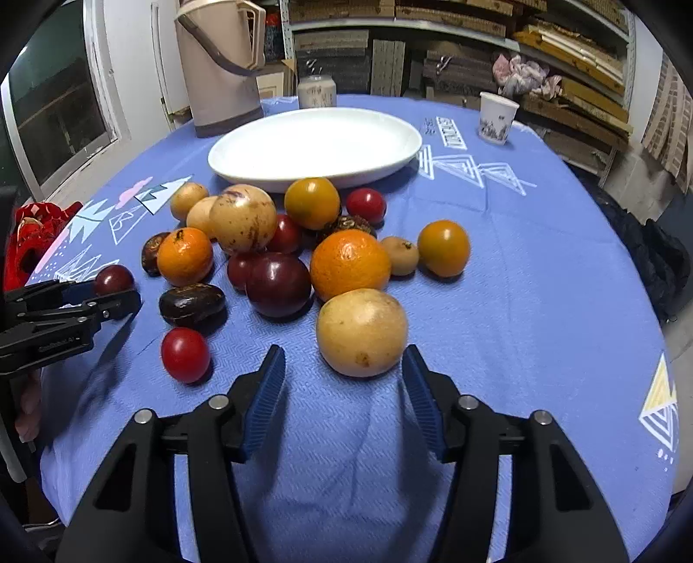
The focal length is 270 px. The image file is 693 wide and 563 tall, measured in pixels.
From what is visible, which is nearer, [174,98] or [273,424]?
[273,424]

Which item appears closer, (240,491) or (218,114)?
(240,491)

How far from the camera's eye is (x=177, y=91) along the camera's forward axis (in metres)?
1.02

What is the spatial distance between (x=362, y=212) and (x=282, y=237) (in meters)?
0.07

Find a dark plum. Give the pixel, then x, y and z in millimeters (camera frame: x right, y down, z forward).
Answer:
(278, 283), at (-36, -1, 144)

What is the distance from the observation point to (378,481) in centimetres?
9.9

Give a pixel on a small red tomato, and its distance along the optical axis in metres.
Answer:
(186,354), 0.122 metres

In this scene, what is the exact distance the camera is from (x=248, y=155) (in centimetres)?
30.8

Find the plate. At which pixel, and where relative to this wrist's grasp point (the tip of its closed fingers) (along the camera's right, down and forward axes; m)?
[316,144], offset (-0.036, -0.224, 0.191)

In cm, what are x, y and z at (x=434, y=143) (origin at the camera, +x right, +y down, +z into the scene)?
(13.6, -21.0, 33.9)

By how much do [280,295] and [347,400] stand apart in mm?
68

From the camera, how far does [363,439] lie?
0.11 metres

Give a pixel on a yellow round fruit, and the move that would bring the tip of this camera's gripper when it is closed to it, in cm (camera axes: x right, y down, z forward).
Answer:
(361, 331), offset (0.7, -1.6, -1.5)

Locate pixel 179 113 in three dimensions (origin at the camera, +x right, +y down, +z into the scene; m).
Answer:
(-0.967, -1.011, 1.104)

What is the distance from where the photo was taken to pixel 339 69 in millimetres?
1043

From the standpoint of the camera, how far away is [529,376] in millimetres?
126

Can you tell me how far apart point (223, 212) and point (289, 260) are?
4.9 cm

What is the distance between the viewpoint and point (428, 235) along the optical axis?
6.56 inches

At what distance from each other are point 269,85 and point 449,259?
1.45 metres

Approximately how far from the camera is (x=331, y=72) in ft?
3.50

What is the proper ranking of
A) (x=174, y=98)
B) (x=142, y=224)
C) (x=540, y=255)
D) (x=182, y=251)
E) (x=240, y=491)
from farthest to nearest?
(x=174, y=98) → (x=142, y=224) → (x=540, y=255) → (x=182, y=251) → (x=240, y=491)
